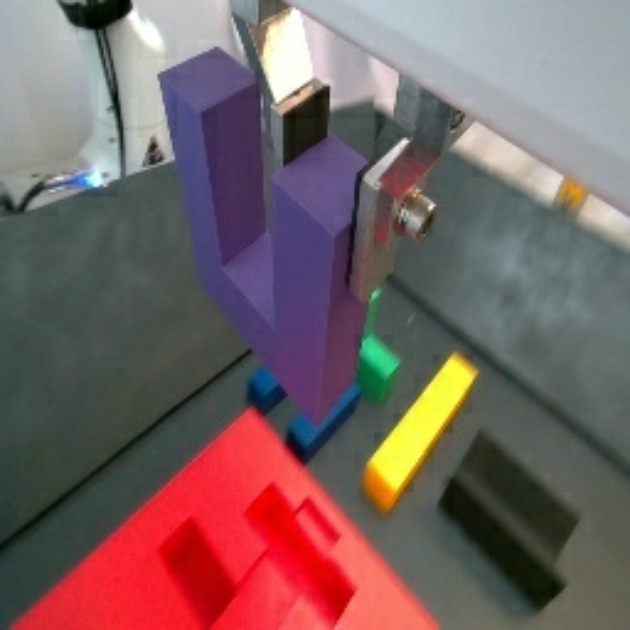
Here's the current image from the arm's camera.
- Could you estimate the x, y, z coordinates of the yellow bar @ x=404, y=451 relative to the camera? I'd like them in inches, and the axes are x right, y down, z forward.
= 4.3, 4.4, 16.9
